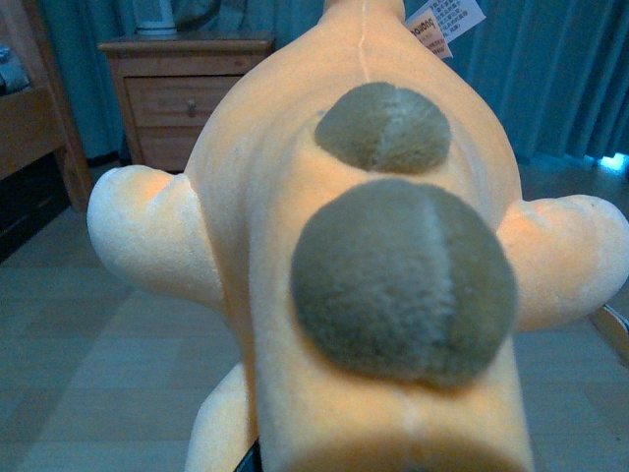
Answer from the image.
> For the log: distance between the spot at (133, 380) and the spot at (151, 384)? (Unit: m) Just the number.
0.041
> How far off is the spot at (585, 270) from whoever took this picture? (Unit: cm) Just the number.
11.3
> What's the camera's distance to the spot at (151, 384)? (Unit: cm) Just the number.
73.3
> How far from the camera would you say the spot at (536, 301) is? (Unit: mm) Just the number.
113
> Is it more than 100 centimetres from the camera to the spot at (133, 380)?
no
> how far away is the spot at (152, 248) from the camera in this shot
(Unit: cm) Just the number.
11.3
